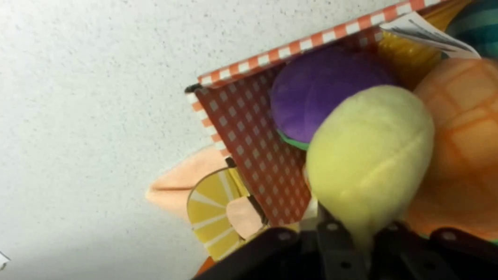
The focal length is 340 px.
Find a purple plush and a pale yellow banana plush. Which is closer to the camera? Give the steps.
Purple plush: at (316, 94), depth ≈ 20.2 cm
Pale yellow banana plush: at (371, 151), depth ≈ 13.1 cm
Depths: 13.1 < 20.2
Closer: pale yellow banana plush
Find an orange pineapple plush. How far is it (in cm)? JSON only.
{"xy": [494, 145], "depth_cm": 14.0}
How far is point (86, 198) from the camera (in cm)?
38.6
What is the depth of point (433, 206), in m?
0.16
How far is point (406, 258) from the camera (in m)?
0.10
